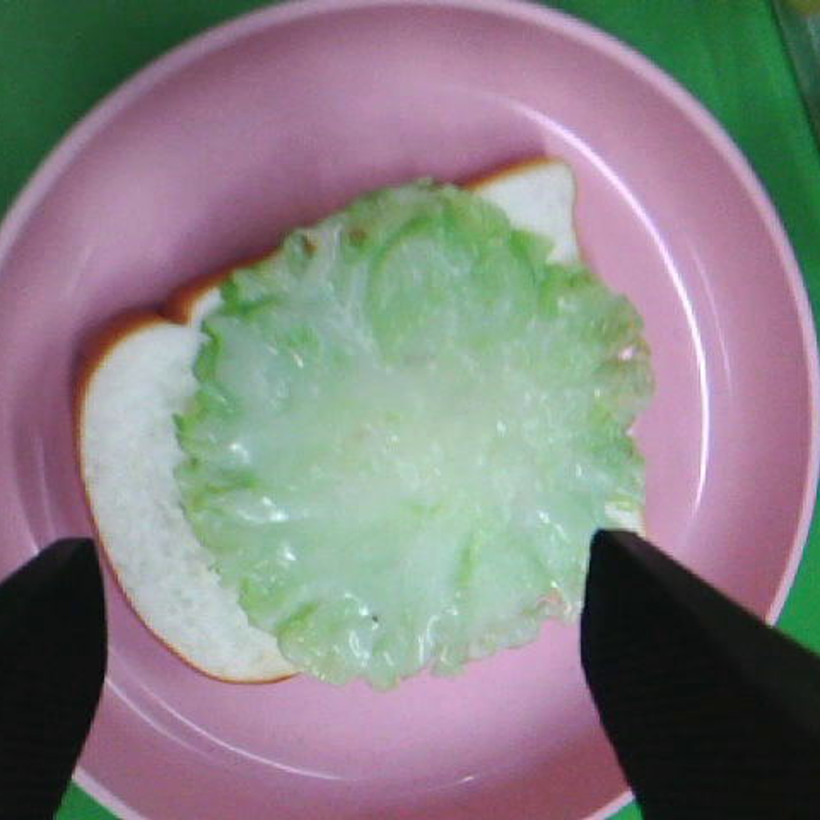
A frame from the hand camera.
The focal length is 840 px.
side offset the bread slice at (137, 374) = Left by 44 mm.
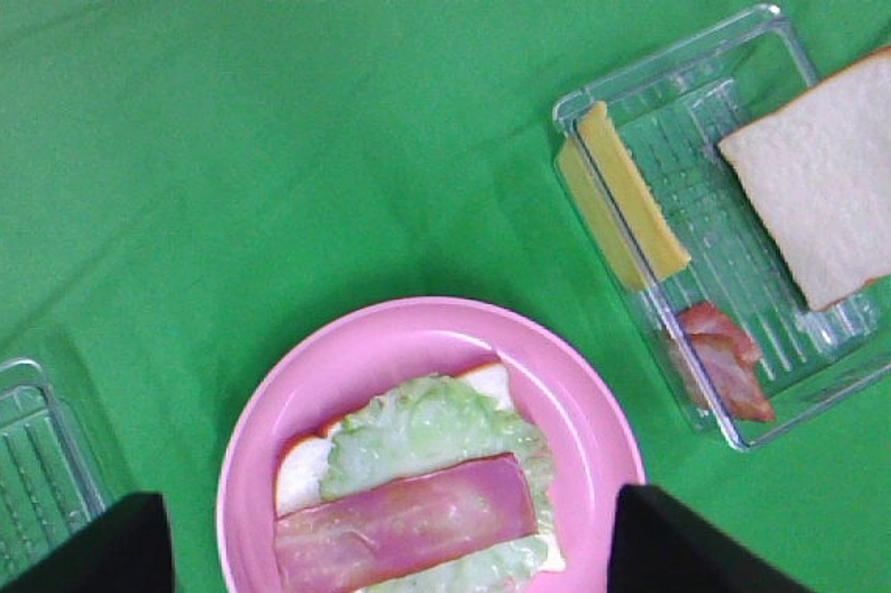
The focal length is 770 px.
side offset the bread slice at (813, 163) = Right by 221 mm.
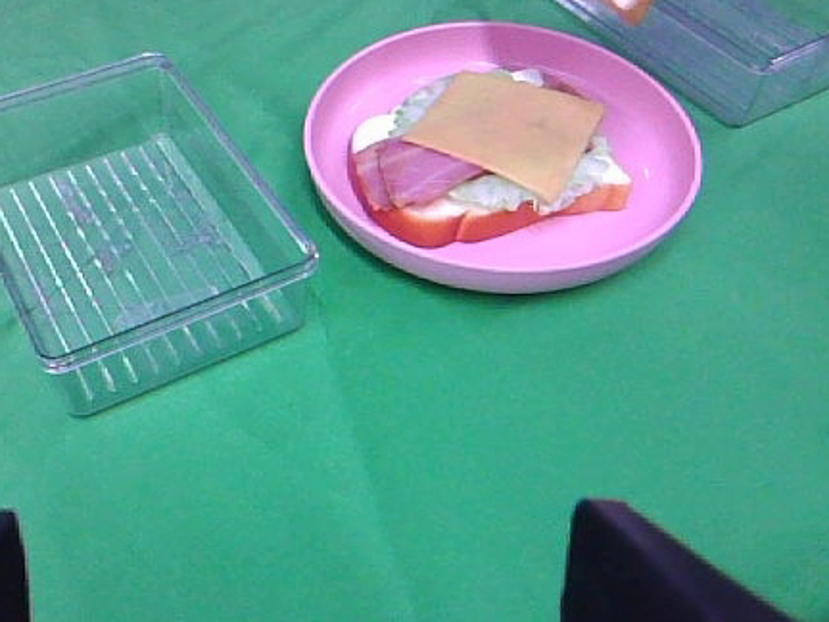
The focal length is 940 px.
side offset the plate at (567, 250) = Right by 149 mm.
